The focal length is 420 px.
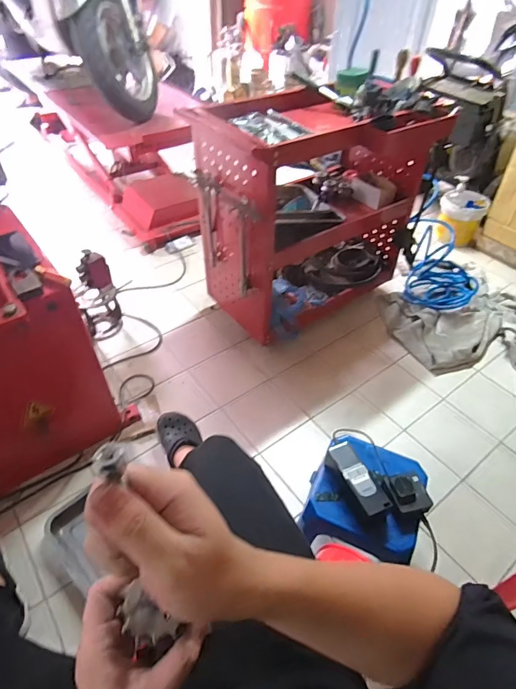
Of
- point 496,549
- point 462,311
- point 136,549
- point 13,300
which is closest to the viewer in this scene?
point 136,549

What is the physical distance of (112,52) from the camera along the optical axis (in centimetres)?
164.6

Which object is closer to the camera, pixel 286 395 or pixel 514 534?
pixel 514 534

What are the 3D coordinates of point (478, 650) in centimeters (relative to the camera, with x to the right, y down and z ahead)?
(14.6, 20.2, 27.6)

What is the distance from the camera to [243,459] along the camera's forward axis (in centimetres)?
65.6

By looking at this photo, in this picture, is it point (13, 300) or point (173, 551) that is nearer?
point (173, 551)

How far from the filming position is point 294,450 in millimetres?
1243

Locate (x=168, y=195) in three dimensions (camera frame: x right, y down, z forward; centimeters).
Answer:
(-58.9, -98.2, 275.6)

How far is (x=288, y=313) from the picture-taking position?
1.47m

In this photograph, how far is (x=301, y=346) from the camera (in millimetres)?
1623

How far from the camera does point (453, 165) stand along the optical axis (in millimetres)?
2208

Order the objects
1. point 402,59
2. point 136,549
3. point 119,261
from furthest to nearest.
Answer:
point 119,261 > point 402,59 > point 136,549

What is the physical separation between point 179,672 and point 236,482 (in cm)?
29.2

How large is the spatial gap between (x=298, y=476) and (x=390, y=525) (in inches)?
14.89

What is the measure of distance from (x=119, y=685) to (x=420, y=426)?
1.19 metres

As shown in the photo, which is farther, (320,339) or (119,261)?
(119,261)

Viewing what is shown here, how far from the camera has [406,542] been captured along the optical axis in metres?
0.80

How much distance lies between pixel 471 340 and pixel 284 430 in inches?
32.43

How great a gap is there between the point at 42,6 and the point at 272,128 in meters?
1.37

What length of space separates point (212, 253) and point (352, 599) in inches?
49.62

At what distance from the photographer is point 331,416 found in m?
1.34

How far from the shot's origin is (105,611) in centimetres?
30.4

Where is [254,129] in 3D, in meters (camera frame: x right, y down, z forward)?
(-0.010, -0.612, 1.188)
